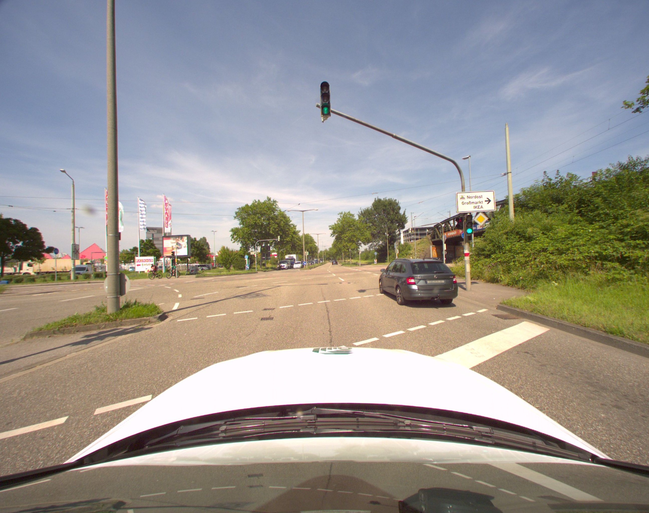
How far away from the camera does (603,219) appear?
12.0 m

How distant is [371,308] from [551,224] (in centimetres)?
1210

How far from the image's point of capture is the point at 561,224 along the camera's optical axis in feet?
42.2

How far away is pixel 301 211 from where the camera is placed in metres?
42.3

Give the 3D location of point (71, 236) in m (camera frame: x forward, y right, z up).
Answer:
(25.12, -26.59, 1.88)

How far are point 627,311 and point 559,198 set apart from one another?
14.2m

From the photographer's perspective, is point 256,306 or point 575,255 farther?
point 575,255

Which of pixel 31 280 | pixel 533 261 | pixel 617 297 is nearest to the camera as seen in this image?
pixel 617 297

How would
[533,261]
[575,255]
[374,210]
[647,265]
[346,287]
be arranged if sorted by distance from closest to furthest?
[647,265], [575,255], [533,261], [346,287], [374,210]

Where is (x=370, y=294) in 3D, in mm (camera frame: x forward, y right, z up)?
(9781, 1686, -1583)

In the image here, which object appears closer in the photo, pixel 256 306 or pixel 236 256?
pixel 256 306

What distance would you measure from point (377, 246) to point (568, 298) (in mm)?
55575

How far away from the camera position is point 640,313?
16.9 ft

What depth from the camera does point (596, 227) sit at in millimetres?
9905

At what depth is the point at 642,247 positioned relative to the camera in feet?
24.9

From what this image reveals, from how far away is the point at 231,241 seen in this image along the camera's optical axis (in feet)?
147

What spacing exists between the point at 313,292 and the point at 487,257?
428 inches

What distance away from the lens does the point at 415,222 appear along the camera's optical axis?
52.5m

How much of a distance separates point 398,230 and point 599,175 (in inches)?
2093

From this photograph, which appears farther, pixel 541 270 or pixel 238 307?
pixel 541 270

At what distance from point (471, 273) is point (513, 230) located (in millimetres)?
3441

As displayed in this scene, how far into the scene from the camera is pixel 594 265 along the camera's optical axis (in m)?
7.80

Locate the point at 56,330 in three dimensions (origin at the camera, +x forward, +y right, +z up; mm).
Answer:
(5210, -5844, -1602)
